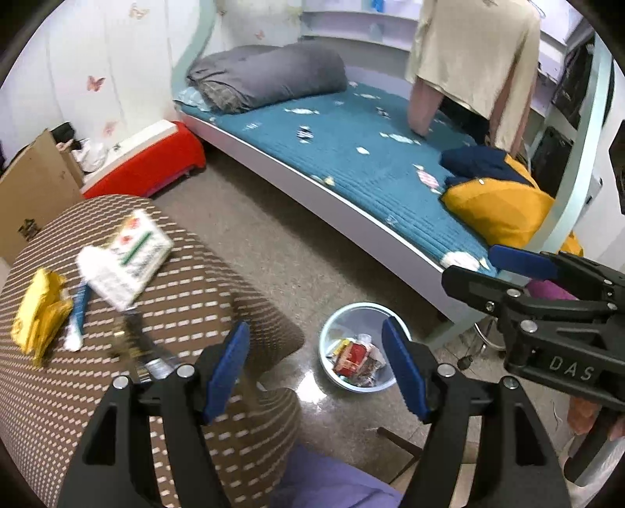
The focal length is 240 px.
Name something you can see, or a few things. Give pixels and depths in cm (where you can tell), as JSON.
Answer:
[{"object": "red bench", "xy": [149, 164], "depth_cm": 104.7}, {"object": "white carton", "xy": [125, 266], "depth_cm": 14.9}, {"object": "pale blue bin", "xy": [327, 332]}, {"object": "yellow pillow", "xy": [496, 211], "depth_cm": 46.9}, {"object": "brown dotted tablecloth", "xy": [195, 297], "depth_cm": 16.6}, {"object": "yellow wrapper", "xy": [39, 313]}]

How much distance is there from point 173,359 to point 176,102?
67.60 inches

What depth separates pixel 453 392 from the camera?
61 millimetres

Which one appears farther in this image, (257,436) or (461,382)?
(257,436)

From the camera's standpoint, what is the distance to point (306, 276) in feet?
3.24

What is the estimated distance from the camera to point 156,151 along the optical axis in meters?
1.04

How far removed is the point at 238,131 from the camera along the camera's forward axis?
89.5 cm

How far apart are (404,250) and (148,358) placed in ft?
1.96

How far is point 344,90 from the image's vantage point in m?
1.29

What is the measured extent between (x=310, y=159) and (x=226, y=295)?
680 mm

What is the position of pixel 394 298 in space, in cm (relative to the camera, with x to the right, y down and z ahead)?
(32.4, 15.4, 94.3)

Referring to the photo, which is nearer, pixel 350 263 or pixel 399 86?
pixel 350 263

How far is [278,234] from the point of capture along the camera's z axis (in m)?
1.11

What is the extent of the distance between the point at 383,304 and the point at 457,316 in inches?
14.76

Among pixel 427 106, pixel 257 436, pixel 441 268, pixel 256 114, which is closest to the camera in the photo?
pixel 257 436

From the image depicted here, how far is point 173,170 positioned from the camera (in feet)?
3.94

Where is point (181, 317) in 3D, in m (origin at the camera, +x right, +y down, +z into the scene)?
(-0.099, 0.042, 0.156)

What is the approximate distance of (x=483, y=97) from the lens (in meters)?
0.49
